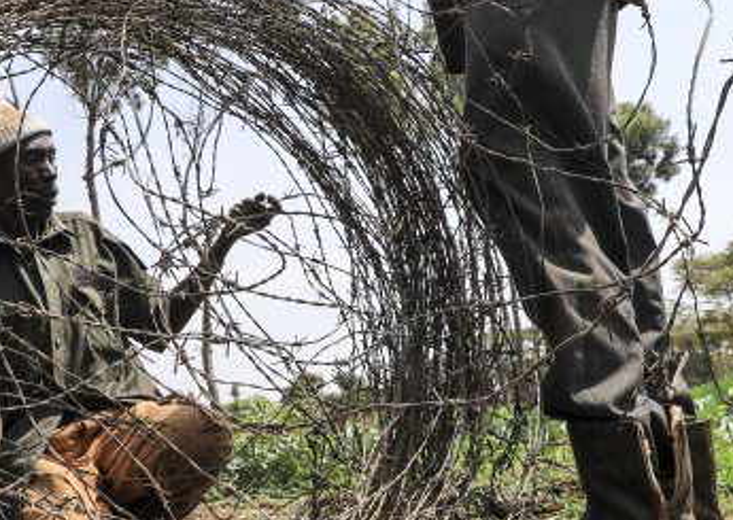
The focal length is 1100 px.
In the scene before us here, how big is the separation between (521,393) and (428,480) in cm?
27

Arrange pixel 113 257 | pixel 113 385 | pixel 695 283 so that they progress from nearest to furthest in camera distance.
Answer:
pixel 695 283 < pixel 113 385 < pixel 113 257

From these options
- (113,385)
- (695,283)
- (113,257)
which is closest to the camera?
(695,283)

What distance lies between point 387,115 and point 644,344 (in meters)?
0.77

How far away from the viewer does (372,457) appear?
2.44 metres

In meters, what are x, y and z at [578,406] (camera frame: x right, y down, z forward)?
(0.41, 0.29, 2.27)

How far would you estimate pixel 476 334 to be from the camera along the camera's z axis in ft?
7.94

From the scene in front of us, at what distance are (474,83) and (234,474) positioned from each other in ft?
12.5

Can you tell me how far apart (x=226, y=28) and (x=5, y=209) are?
3.82 ft

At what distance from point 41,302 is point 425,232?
1194 mm

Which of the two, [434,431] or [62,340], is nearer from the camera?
[434,431]

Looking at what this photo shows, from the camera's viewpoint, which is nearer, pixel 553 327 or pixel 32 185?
pixel 553 327

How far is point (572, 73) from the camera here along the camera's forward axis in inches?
95.6

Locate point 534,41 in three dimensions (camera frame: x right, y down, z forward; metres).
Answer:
(0.34, -0.46, 2.36)

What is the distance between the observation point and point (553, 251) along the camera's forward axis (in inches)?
92.5

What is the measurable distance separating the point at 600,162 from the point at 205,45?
0.90 meters

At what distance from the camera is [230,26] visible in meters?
2.31

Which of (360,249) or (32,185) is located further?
(32,185)

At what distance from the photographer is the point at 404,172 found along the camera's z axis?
8.34 ft

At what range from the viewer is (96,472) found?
2.86 m

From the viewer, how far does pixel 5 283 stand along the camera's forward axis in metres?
3.07

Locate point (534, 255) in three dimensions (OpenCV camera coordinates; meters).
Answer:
(0.34, -0.01, 2.34)

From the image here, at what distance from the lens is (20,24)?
192 cm
